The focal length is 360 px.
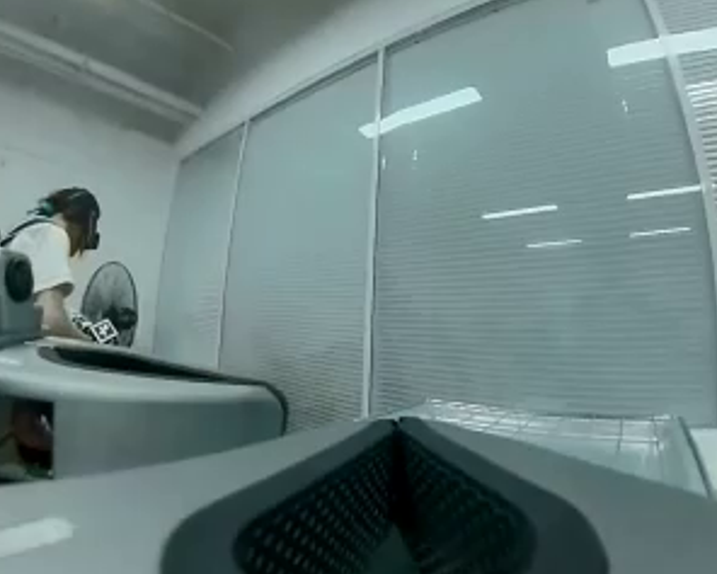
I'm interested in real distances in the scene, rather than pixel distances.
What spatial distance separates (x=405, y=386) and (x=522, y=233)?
0.62m

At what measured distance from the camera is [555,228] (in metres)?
0.91

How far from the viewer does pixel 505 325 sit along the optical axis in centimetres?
99.4

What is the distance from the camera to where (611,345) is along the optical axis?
2.613ft

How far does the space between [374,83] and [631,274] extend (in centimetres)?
124.7

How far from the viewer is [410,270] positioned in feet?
4.03

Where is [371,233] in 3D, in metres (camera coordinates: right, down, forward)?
(0.048, -0.198, 1.352)

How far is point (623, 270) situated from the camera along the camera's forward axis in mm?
787

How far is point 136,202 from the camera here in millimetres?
2686

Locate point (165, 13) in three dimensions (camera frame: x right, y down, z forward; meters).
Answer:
(-1.306, -1.724, 1.871)

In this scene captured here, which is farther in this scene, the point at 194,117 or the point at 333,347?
the point at 194,117

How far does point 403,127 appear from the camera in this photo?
1.31m

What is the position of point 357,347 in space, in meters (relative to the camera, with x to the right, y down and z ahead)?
(-0.006, 0.224, 1.354)

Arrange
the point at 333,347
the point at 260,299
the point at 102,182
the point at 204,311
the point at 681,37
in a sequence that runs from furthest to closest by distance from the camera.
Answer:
the point at 102,182 > the point at 204,311 > the point at 260,299 > the point at 333,347 > the point at 681,37

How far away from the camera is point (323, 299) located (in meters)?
1.49

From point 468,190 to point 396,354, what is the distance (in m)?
0.60

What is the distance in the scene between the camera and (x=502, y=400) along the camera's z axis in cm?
98.1

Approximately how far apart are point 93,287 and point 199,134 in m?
1.37

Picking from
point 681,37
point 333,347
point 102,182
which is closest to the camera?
point 681,37

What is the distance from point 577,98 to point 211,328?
2.08 m

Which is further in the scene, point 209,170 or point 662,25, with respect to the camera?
point 209,170

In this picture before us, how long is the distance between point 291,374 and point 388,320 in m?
0.56

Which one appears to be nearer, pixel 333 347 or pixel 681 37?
pixel 681 37
